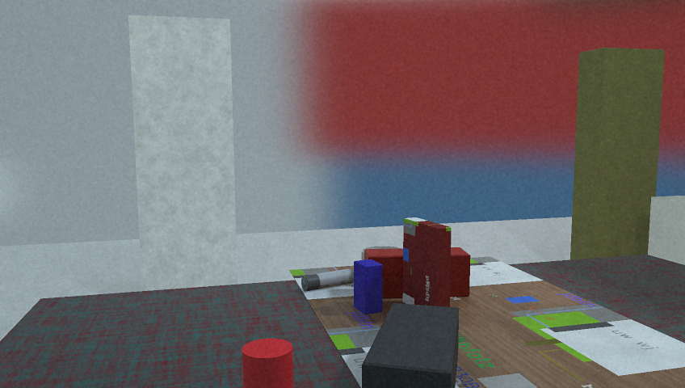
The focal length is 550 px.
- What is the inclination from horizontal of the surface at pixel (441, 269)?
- About 90 deg
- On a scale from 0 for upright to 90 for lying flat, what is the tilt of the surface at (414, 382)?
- About 0 deg
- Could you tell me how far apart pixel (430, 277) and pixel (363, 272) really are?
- About 67 millimetres
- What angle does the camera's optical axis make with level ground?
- About 7 deg
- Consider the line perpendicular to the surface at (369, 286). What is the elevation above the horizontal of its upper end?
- About 0 deg
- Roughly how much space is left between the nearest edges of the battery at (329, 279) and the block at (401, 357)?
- About 189 millimetres
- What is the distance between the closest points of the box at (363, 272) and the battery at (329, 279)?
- About 73 millimetres
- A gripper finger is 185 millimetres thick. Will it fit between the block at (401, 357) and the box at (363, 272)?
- Nope
